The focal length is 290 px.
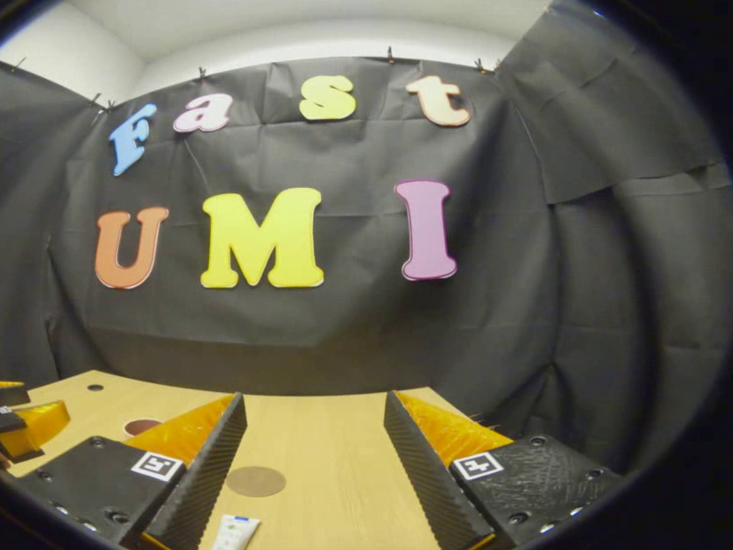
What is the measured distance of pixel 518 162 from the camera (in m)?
0.77

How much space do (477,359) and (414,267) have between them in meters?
0.35

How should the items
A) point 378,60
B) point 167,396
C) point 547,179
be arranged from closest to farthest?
point 167,396 < point 547,179 < point 378,60

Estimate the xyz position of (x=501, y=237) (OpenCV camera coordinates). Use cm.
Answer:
(39.4, -12.0, 75.2)

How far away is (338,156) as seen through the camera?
2.630 feet

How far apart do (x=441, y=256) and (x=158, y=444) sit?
0.74 meters

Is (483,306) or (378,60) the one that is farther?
(378,60)

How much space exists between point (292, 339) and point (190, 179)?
0.67 metres

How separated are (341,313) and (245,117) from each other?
0.84 meters

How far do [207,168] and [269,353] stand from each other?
688mm

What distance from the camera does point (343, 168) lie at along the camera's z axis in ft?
2.61

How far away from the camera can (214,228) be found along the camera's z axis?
74.6 centimetres

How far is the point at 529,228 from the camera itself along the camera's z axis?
75.6cm

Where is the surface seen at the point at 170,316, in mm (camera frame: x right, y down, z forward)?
(-557, 139, 672)

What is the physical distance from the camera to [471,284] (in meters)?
0.74

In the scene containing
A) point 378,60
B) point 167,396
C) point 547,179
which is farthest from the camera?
point 378,60

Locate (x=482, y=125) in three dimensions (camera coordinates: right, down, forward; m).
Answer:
(0.414, -0.554, 0.769)

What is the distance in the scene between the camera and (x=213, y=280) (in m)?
0.73

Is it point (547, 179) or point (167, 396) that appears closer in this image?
point (167, 396)

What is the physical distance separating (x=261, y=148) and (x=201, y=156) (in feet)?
0.70

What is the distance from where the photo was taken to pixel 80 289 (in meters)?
0.60

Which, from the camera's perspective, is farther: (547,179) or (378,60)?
(378,60)

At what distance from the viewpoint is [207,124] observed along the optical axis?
790 millimetres
